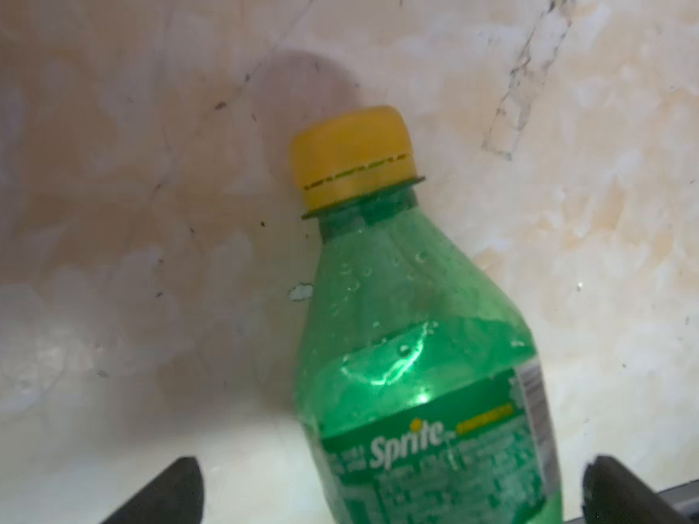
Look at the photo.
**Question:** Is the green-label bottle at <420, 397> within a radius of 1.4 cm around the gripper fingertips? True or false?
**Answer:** false

